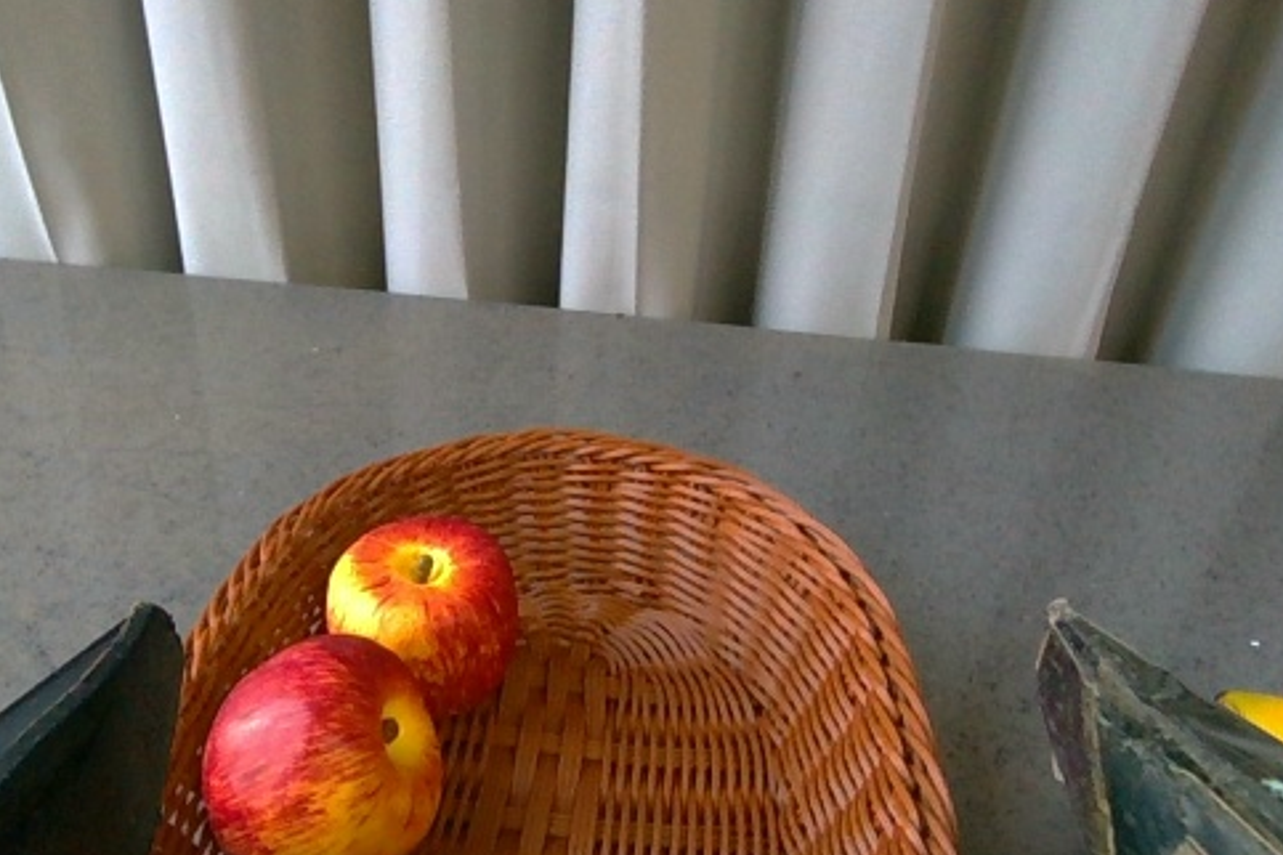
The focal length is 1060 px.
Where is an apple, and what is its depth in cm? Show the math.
Pixel: (325, 771)
Opposite edges: (212, 820), (426, 713)
Apparent size = sqrt((426 - 212)^2 + (820 - 713)^2) = 239 px
Real size: about 6.7 cm
Distance from the camera = focal length * real size / apparent size = 1060 * 6.7 / 239 = 29.7 cm
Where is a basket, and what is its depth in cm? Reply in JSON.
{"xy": [691, 843], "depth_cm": 34.1}
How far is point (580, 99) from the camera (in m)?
0.635
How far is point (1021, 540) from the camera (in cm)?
50.8
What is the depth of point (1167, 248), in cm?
65.6
